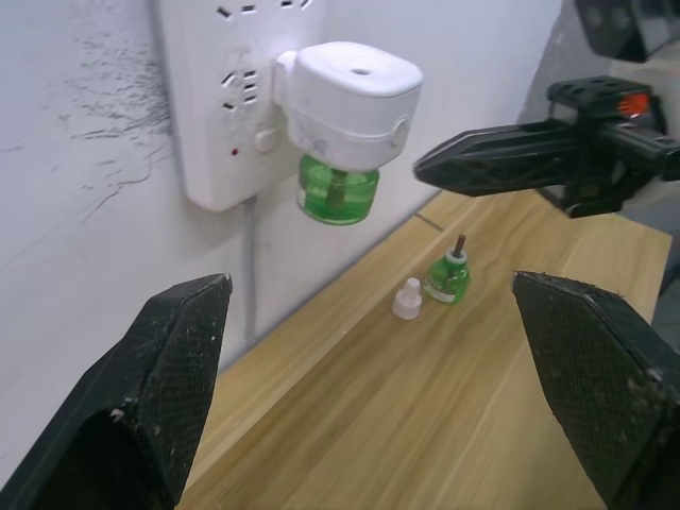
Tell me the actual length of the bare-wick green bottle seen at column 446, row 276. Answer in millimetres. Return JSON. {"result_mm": 73}
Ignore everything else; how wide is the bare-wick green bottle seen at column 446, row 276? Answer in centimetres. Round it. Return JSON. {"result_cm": 4}
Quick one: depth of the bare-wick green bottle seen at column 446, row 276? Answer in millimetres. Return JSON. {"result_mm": 431}
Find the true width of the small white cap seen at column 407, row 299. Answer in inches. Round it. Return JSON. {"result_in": 1}
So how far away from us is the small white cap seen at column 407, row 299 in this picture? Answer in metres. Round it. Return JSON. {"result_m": 0.41}
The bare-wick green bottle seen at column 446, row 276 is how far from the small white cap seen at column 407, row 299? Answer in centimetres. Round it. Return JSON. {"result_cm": 5}
